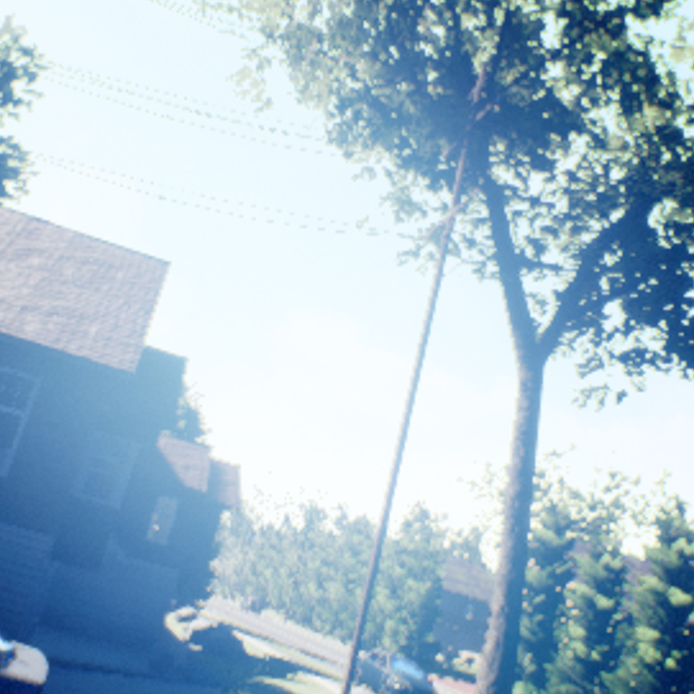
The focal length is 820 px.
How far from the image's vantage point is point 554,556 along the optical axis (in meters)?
49.9

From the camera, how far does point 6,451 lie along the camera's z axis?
127 feet

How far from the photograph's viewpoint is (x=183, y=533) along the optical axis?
3554 cm

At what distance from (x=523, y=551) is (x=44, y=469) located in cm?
943

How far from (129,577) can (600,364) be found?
23.2 metres

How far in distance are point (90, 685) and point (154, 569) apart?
43.2 feet

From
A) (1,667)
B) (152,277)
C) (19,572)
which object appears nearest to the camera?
(1,667)

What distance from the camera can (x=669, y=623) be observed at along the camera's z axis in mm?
39464

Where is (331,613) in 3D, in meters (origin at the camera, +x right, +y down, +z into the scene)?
(-1.82, 25.92, 80.57)

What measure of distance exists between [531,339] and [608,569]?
101ft

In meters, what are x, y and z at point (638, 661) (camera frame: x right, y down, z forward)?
(12.99, 14.21, 38.55)

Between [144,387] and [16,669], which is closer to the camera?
[16,669]

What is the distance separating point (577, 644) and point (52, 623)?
25.7m

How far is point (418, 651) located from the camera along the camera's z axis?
64.0 metres

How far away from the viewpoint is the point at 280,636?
5807 cm

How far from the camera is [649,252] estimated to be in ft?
55.5

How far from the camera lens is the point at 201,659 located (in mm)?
32626

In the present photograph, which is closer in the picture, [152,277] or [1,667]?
[1,667]

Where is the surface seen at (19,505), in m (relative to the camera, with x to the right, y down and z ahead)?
(-6.37, 3.07, 15.45)

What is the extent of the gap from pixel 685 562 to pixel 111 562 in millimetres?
25273

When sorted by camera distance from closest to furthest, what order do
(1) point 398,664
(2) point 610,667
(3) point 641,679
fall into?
(1) point 398,664, (3) point 641,679, (2) point 610,667

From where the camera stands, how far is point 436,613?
64744 millimetres

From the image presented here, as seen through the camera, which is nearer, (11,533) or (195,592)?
(11,533)
